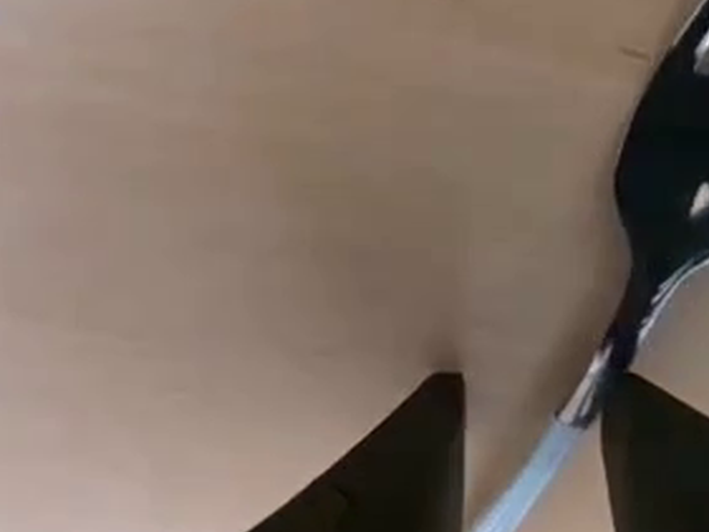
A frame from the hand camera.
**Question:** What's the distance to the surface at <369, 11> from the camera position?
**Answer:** Approx. 78 mm.

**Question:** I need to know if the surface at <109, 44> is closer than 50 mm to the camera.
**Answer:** No.

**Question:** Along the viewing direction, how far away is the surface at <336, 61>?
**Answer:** Approx. 81 mm.

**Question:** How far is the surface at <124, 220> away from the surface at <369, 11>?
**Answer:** Approx. 36 mm.

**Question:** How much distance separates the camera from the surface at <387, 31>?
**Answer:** Approx. 79 mm.

